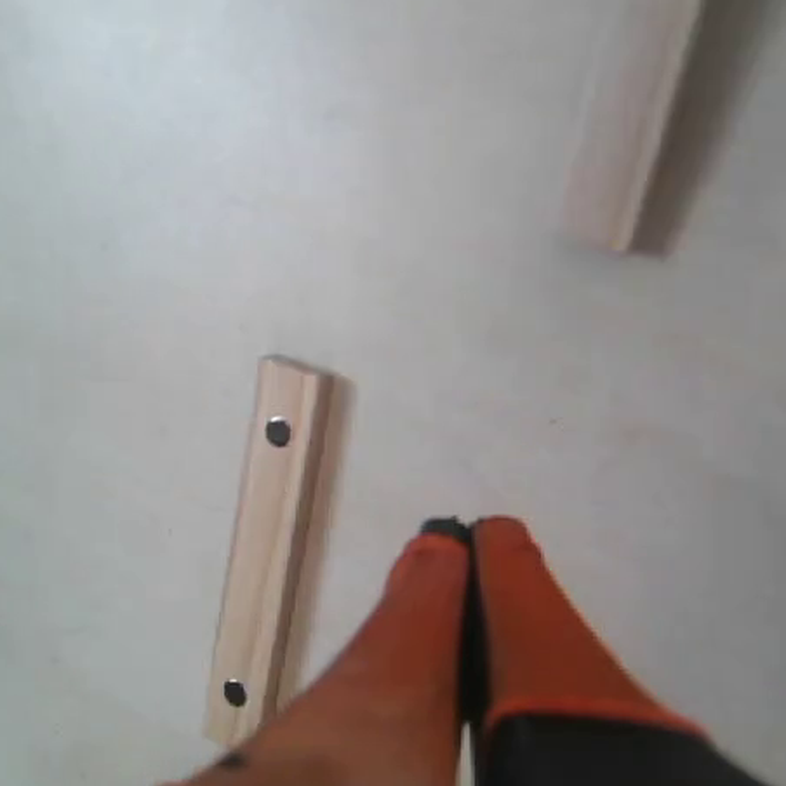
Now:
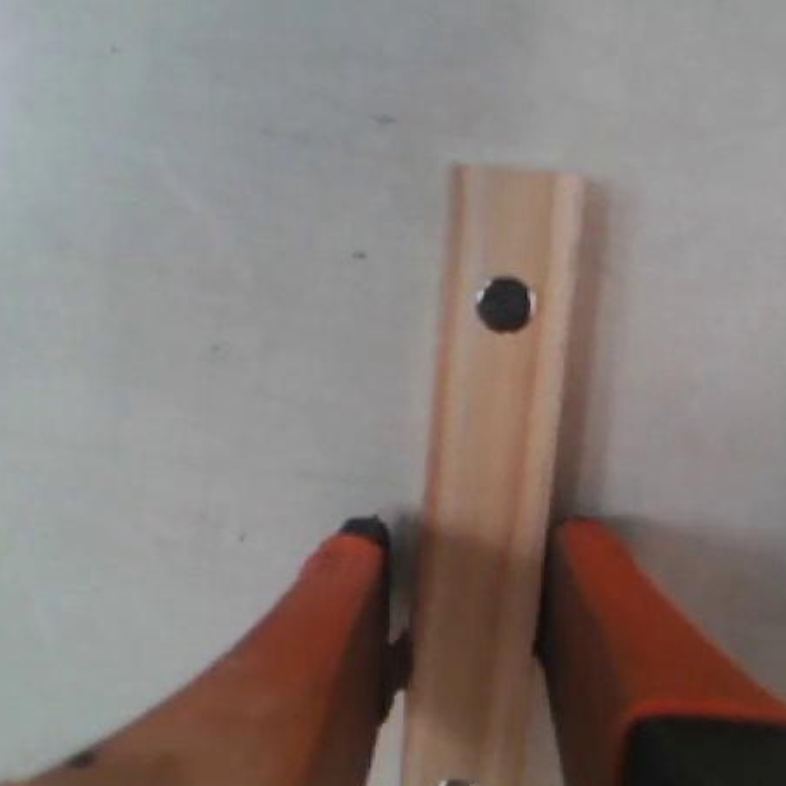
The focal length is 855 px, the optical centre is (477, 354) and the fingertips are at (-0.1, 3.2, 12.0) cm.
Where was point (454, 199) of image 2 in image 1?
[259, 375]
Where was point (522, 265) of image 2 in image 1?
[283, 413]
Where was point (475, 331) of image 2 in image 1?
[263, 444]
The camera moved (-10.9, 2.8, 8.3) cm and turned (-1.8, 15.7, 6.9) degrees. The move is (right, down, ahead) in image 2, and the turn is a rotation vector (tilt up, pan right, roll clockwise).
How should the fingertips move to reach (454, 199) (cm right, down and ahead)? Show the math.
Same point in image 1: (259, 375)
Lens distortion: small
Without the rotation = (259, 375) rotated by (1.8, -15.7, -6.9) degrees = (-13, 393)
Parallax in x = -13 − 454 = -467 px
Pixels from centre = -13 − 477 = -490 px
Depth = (focal length × move right − pixels from centre × move ahead) / parallax = (855 × (-10.9) − (-490) × 8.3) / (-467) = (-9319.5 − (-4067)) / (-467) = -5252.5 / (-467) = 11.2 cm
Right of the camera = (x − centre x) × depth / focal length = (454 − 477) × 11.2 / 855 = -0.3 cm
Down from the camera = (y − centre y) × depth / focal length = (199 − 354) × 11.2 / 855 = -2.0 cm
From the fingertips = (right, down, depth) − fingertips = (-0.3, -2.0, 11.2) − (-0.1, 3.2, 12.0) = (-0.2, -5.2, -0.8) cm
Between the fingers? no
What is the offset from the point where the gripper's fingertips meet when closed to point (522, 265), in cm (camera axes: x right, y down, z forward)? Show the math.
Same point in image 1: (283, 413)
Lens distortion: small
Without the rotation = (283, 413) rotated by (1.8, -15.7, -6.9) degrees = (23, 431)
Parallax in x = 23 − 522 = -499 px
Pixels from centre = 23 − 477 = -454 px
Depth = (focal length × move right − pixels from centre × move ahead) / parallax = (855 × (-10.9) − (-454) × 8.3) / (-499) = (-9319.5 − (-3768.2)) / (-499) = -5551.3 / (-499) = 11.1 cm
Right of the camera = (x − centre x) × depth / focal length = (522 − 477) × 11.1 / 855 = 0.6 cm
Down from the camera = (y − centre y) × depth / focal length = (265 − 354) × 11.1 / 855 = -1.2 cm
From the fingertips = (right, down, depth) − fingertips = (0.6, -1.2, 11.1) − (-0.1, 3.2, 12.0) = (0.7, -4.4, -0.9) cm
Between the fingers? no
